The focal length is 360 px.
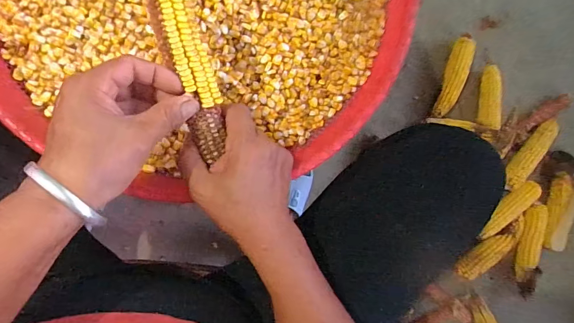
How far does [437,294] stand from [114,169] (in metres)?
0.80

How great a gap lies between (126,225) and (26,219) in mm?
559

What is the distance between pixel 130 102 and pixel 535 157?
2.764ft

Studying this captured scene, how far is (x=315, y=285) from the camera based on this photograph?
31.3 centimetres

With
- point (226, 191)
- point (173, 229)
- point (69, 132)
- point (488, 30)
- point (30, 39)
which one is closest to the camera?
point (69, 132)

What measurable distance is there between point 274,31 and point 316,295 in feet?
0.91

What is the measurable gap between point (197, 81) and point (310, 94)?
0.15 metres

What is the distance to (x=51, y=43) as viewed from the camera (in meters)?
0.37

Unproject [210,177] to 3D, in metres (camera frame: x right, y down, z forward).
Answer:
(-0.065, 0.013, 0.309)

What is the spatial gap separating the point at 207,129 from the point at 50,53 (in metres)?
0.20

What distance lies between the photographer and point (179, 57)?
11.35 inches

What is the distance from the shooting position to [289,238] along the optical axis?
1.035 ft

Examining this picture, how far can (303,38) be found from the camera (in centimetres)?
40.8

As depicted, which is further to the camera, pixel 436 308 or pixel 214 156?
pixel 436 308

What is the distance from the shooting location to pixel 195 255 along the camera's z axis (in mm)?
783

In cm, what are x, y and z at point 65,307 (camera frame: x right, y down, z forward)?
(-24.0, 15.8, 39.5)

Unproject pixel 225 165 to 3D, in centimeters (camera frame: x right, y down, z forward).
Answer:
(-5.2, 0.4, 30.7)

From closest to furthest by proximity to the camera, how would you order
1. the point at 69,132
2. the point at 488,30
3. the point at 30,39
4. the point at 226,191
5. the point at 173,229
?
the point at 69,132
the point at 226,191
the point at 30,39
the point at 173,229
the point at 488,30

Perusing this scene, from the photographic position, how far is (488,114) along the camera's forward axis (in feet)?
2.61

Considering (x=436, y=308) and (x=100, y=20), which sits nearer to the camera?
(x=100, y=20)

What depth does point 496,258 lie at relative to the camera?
0.80 metres

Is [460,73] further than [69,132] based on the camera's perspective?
Yes

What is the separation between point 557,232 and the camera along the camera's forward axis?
800mm
